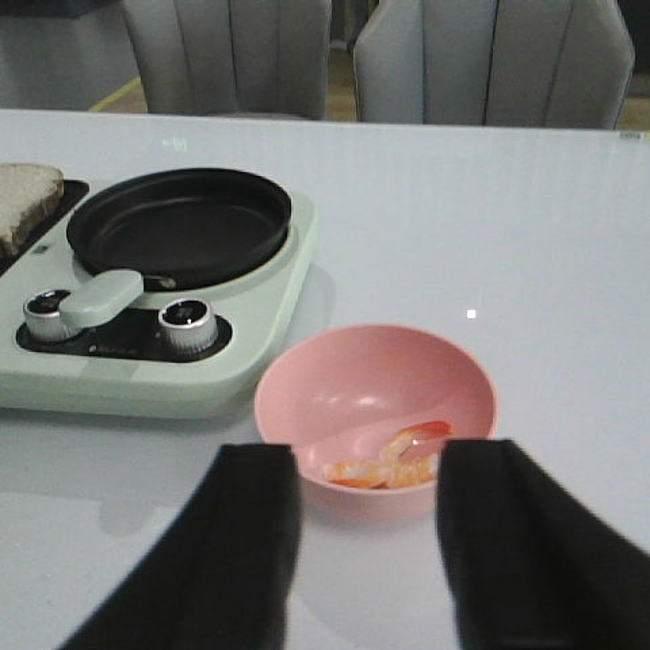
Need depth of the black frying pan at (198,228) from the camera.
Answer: Roughly 52.9 cm.
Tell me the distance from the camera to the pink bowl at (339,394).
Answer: Roughly 41.1 cm.
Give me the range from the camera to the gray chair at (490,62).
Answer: Roughly 125.6 cm.
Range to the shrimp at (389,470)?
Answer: Roughly 37.6 cm.
